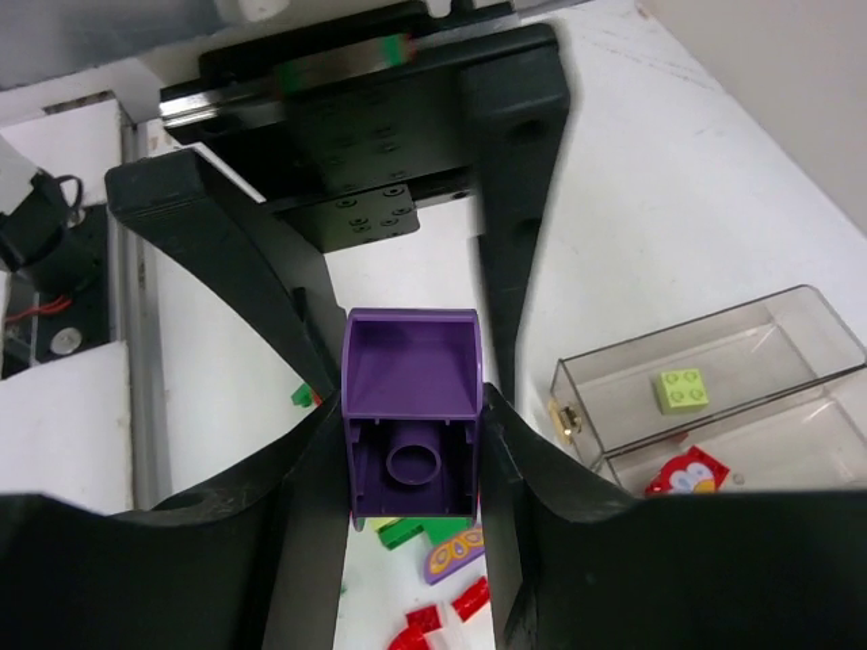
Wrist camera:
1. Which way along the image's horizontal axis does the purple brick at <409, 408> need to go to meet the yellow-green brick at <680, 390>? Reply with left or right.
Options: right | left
right
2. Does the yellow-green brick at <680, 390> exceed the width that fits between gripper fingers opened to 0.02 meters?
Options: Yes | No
Yes
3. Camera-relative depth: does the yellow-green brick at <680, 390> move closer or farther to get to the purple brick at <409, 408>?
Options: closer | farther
closer
